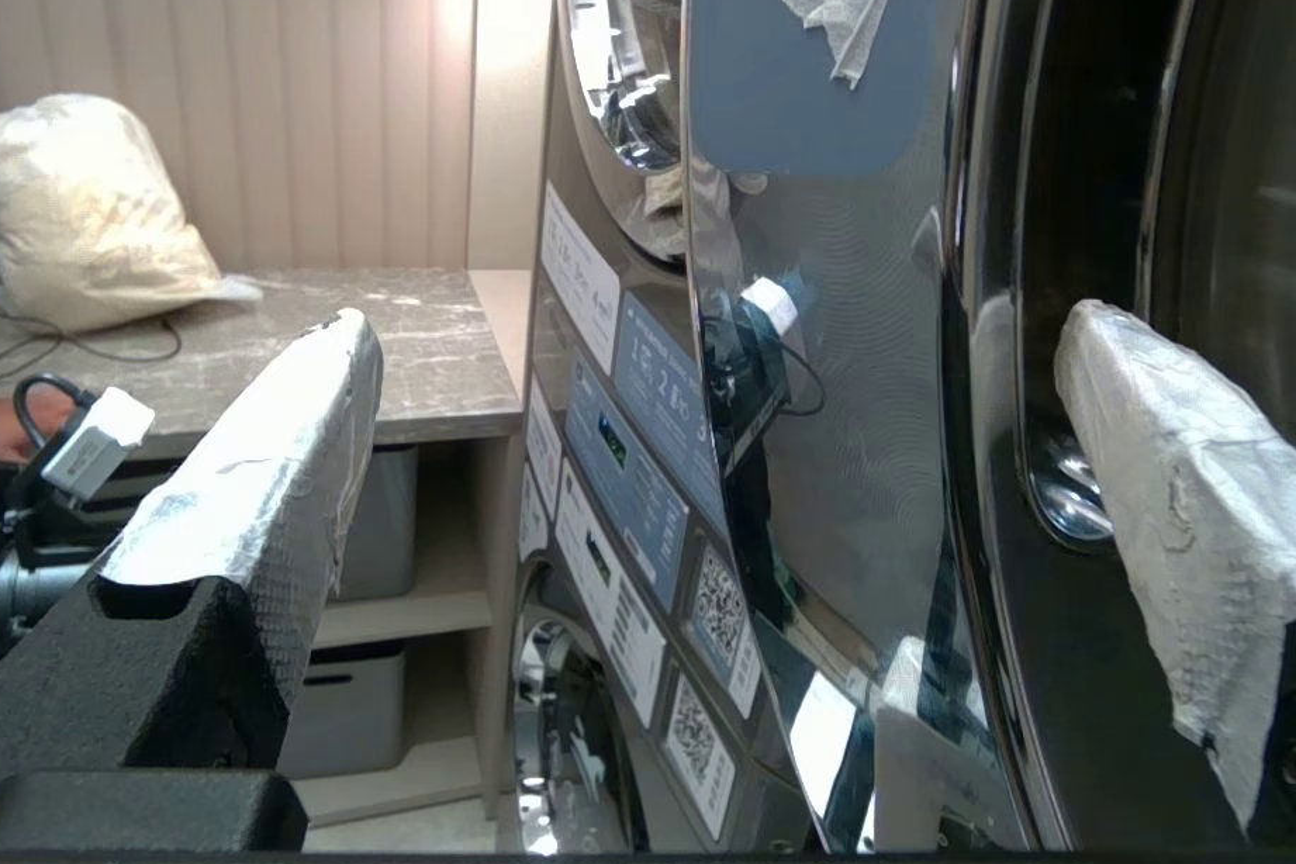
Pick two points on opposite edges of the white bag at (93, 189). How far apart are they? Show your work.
Actual size ≈ 33.6 cm
Opposite edges: (62, 95), (137, 319)
Apparent size = sqrt((137 - 62)^2 + (319 - 95)^2) = 236 px
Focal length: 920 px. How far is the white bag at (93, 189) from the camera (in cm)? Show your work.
Distance from the camera = focal length * actual size / apparent size = 920 * 33.6 / 236 = 131.0 cm
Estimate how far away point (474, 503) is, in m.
1.550
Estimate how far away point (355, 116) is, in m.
1.534
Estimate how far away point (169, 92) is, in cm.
142.8
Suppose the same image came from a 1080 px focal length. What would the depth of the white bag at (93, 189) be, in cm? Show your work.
Distance from the camera = focal length * actual size / apparent size = 1080 * 33.6 / 236 = 153.8 cm
